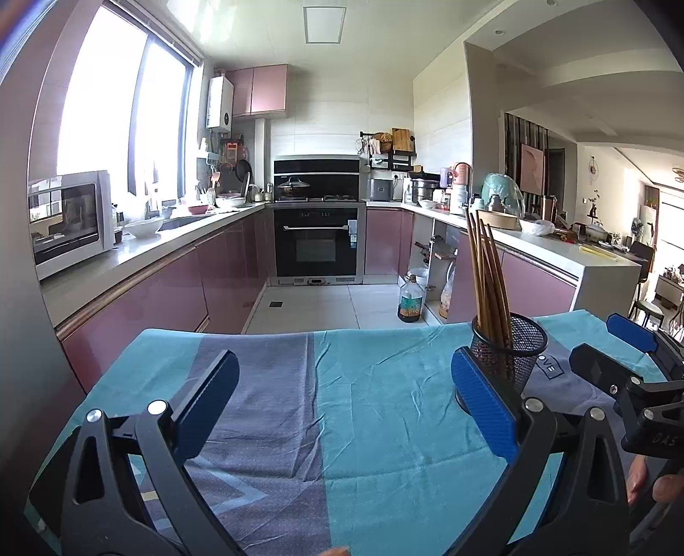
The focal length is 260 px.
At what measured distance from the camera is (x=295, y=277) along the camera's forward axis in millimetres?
2508

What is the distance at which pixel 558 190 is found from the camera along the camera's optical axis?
9.970ft

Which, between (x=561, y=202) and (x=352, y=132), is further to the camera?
(x=561, y=202)

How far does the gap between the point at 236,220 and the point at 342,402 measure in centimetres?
137.6

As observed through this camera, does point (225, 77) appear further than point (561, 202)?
No

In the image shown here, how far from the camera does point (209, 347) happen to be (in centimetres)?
36.4

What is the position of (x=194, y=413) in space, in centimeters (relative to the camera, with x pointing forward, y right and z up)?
(6.9, -5.1, -4.7)

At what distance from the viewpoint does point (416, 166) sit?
259.8 cm

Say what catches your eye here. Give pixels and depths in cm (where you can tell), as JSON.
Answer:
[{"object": "oil bottle", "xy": [411, 300], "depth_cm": 188.7}, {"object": "microwave", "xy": [69, 218]}, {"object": "cup", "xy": [509, 355]}, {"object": "oven", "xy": [316, 240], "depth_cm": 241.2}, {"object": "chopsticks", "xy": [485, 274], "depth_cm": 34.1}]

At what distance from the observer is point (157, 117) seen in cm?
129.4

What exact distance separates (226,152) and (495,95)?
2.538 m

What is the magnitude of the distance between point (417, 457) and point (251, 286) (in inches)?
69.69

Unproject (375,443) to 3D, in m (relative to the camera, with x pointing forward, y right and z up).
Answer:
(0.230, 0.032, -0.173)

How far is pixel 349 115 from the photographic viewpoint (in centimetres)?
250.1

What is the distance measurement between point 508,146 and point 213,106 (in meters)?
3.593

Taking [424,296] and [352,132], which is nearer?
[424,296]

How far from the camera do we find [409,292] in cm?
189.3

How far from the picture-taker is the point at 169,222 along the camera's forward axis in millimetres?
1290
